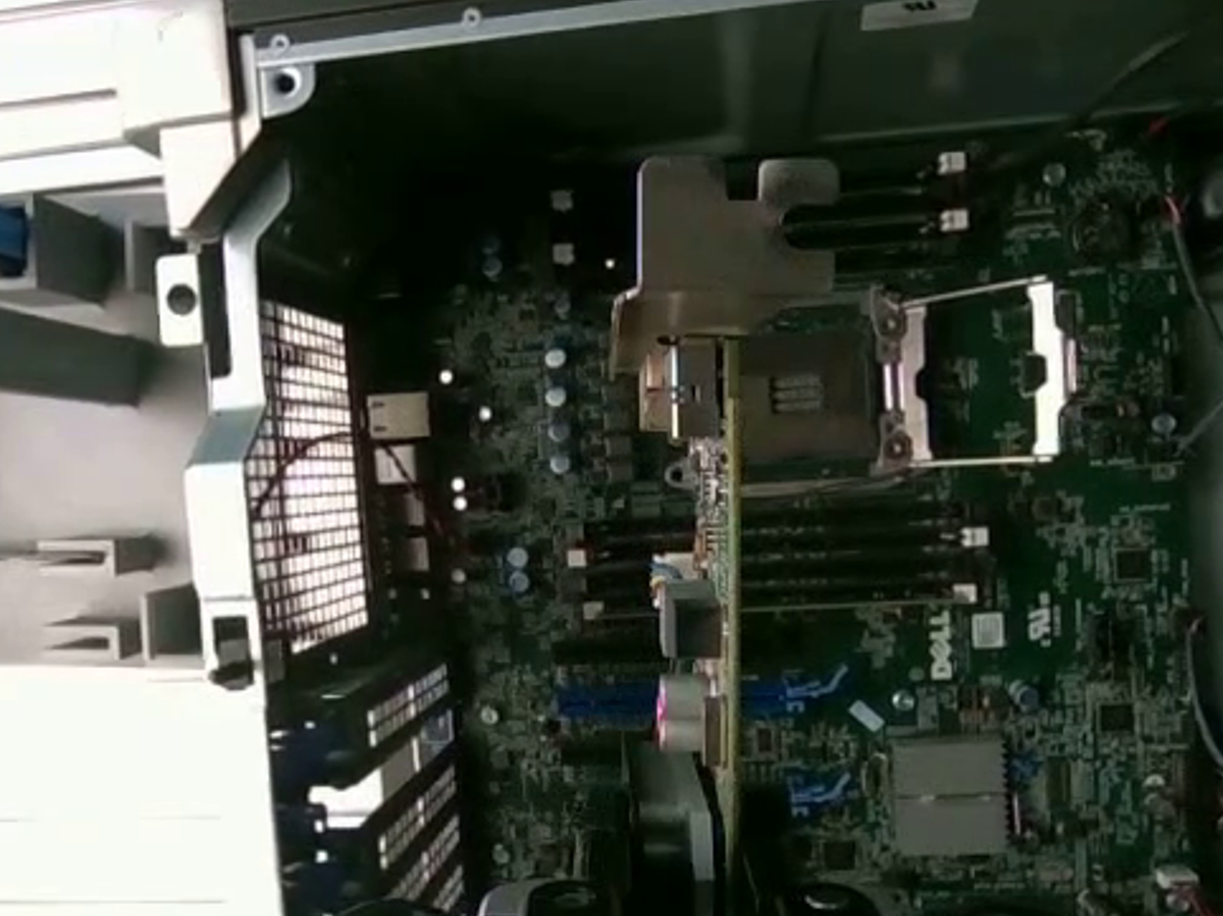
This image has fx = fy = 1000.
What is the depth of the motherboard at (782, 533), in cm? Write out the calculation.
Actual size: about 27.9 cm
Edge pixels: (454, 535), (1182, 531)
Size in the image = sqrt((1182 - 454)^2 + (535 - 531)^2) = 728 px
Distance = focal length * actual size / size in the image = 1000 * 27.9 / 728 = 38.3 cm
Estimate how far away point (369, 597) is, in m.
0.377
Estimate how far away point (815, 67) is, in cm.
30.5
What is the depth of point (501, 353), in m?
0.399
